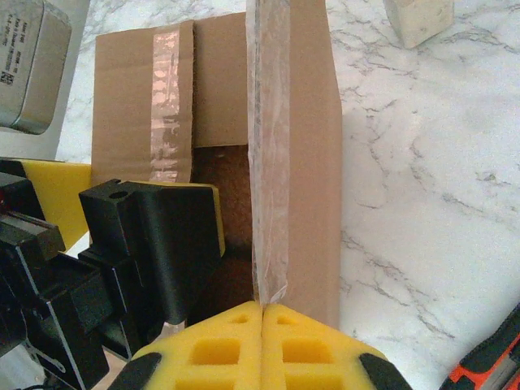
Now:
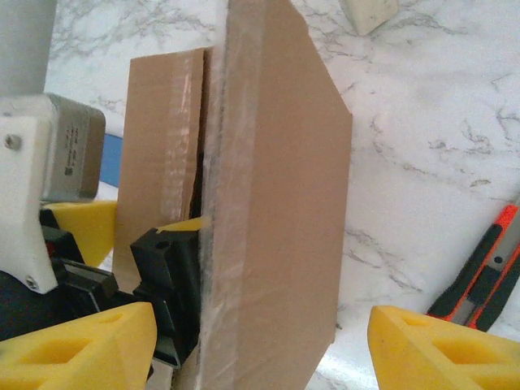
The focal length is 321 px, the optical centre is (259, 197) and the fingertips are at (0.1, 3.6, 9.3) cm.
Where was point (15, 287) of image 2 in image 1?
out of view
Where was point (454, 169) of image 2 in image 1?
[504, 206]
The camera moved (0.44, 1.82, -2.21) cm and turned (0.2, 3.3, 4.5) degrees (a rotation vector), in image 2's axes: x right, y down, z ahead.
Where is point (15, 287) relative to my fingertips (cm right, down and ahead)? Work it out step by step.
Match in image 1: out of view, so can't triangulate
Estimated depth ≈ 12.9 cm
Right of the camera = (x − centre x) × depth / focal length = (15 − 259) × 12.9 / 321 = -9.8 cm
Down from the camera = (y − centre y) × depth / focal length = (287 − 197) × 12.9 / 321 = 3.6 cm
From the fingertips = (right, down, depth) − fingertips = (-9.8, 3.6, 12.9) − (0.1, 3.6, 9.3) = (-9.9, 0.0, 3.6) cm
Is that point where the fingertips would close? no
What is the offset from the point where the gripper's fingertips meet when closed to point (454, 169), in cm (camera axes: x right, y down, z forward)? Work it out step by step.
Match in image 1: (504, 206)
Lens distortion: small
With the camera's turn undone = (504, 206) rotated by (-0.2, -3.3, -4.5) degrees = (476, 189)
Shift in x = 476 − 454 = 22 px
Pixels from centre = 476 − 259 = 217 px
Depth = (focal length × move right − pixels from centre × move ahead) / shift = (321 × 0.44 − 217 × (-2.21)) / 22 = (141.24 − (-479.57)) / 22 = 620.81 / 22 = 28.2 cm
Right of the camera ≈ 17.3 cm
Down from the camera ≈ -2.5 cm
From the fingertips = (right, down, depth) − fingertips = (17.3, -2.5, 28.2) − (0.1, 3.6, 9.3) = (17.2, -6.1, 18.9) cm
Is that point where the fingertips would close? no
